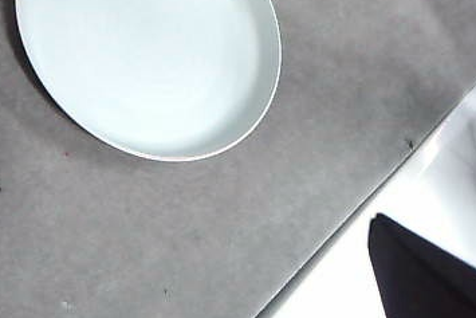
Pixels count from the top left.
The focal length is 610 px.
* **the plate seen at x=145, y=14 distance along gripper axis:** 0.294 m.
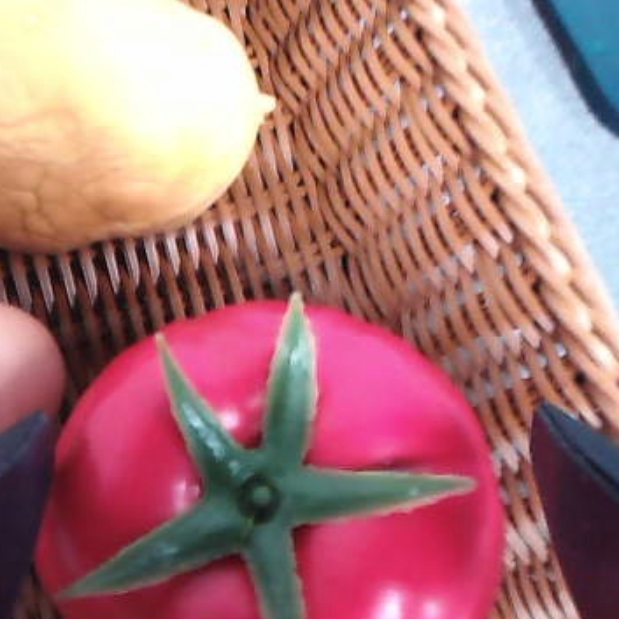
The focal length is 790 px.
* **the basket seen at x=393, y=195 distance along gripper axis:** 0.085 m.
